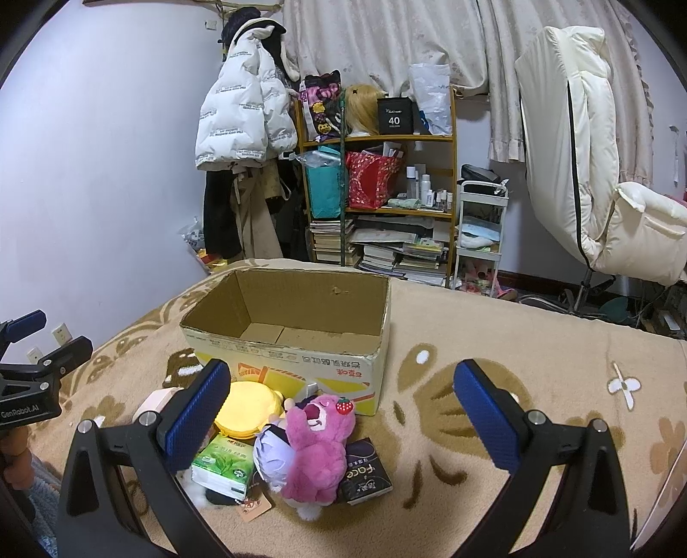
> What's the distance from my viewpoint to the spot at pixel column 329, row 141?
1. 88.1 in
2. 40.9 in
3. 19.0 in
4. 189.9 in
2. 40.9 in
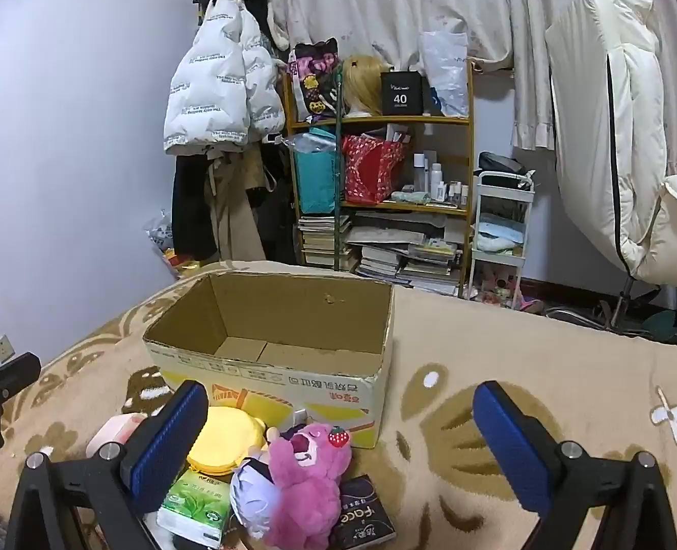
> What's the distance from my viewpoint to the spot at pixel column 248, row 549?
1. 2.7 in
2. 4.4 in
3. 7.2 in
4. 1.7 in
3. 7.2 in
